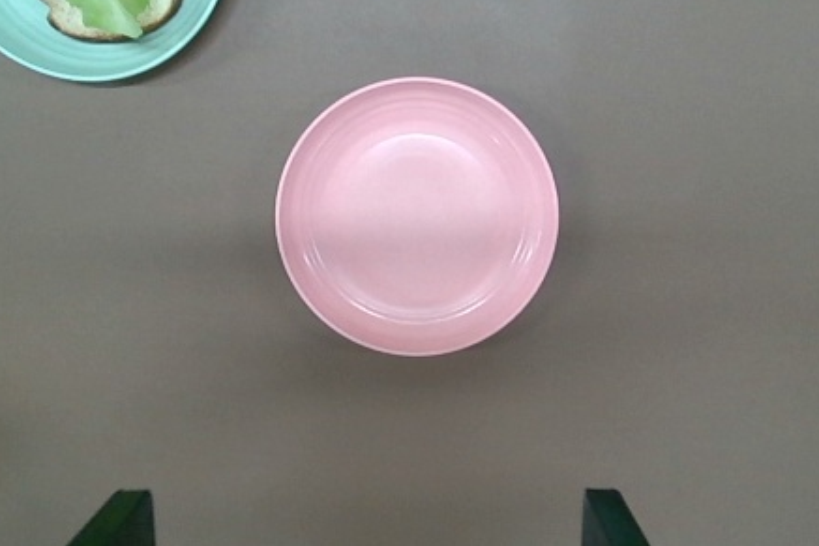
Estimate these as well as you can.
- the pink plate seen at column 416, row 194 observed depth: 0.526 metres
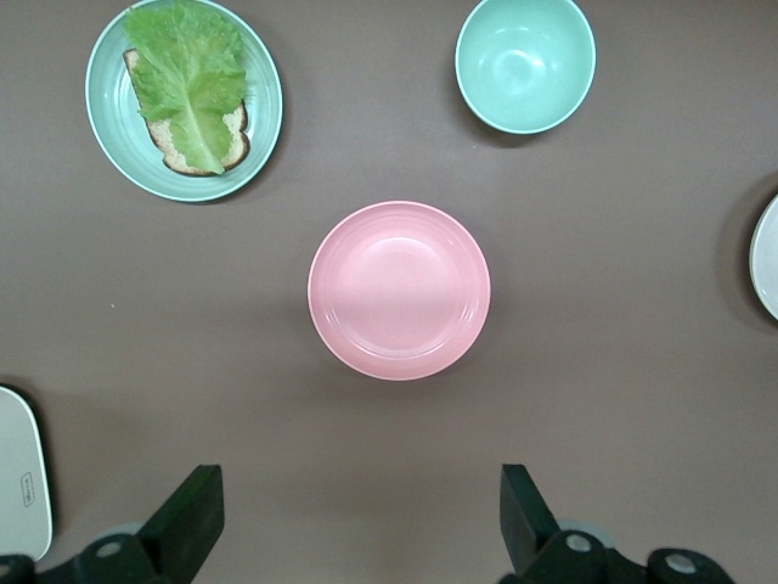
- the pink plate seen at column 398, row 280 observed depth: 0.530 metres
